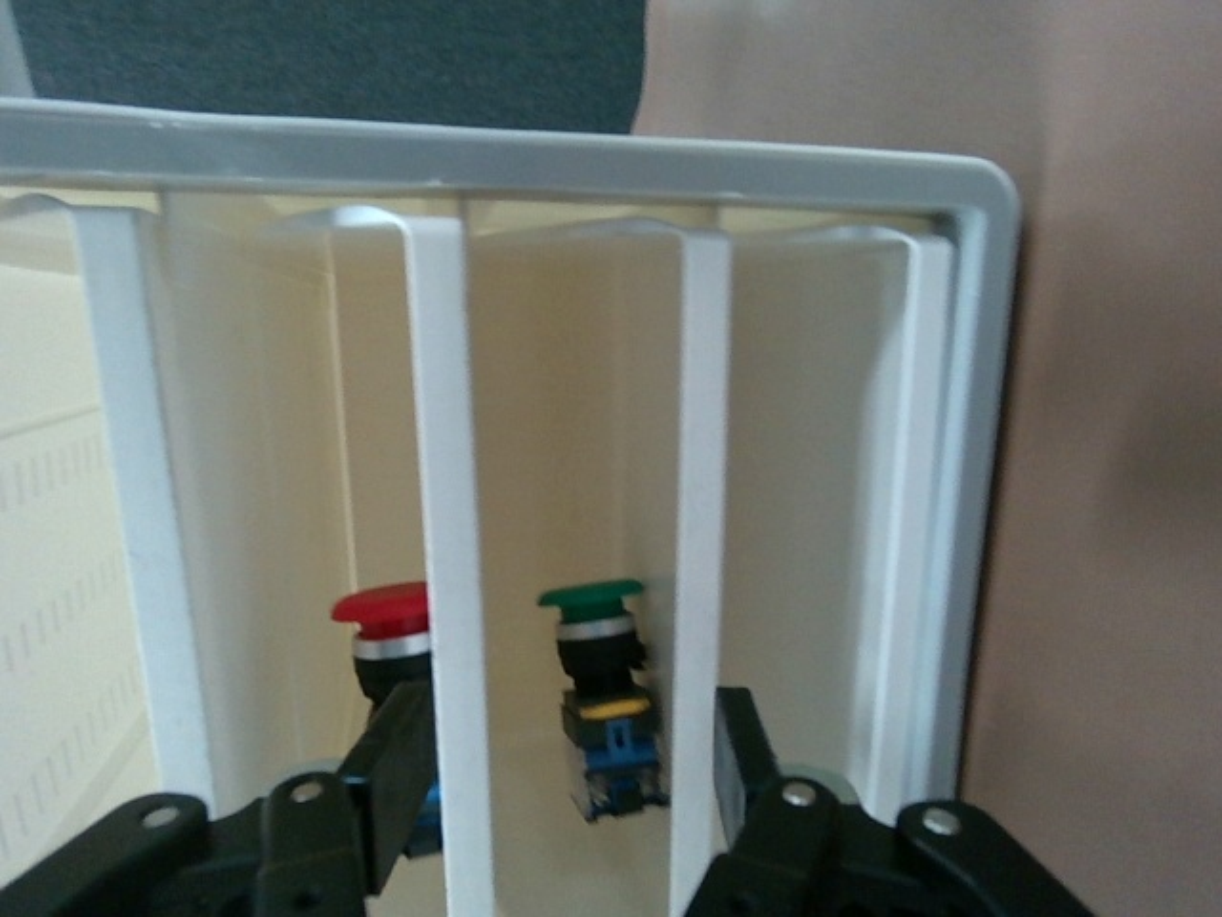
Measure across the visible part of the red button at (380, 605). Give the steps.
True size ≈ 1.8 cm
Opposite edges: (377, 587), (385, 637)
Apparent size = √((385 − 377)² + (637 − 587)²) = 51 px
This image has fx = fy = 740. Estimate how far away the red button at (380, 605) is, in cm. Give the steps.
Depth = focal length × true size / apparent size = 740 × 1.8 / 51 = 26.1 cm
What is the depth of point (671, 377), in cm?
20.9
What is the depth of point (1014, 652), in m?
0.212
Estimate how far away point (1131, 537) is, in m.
0.176
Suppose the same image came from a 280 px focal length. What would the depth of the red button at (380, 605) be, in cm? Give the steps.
Depth = focal length × true size / apparent size = 280 × 1.8 / 51 = 9.9 cm
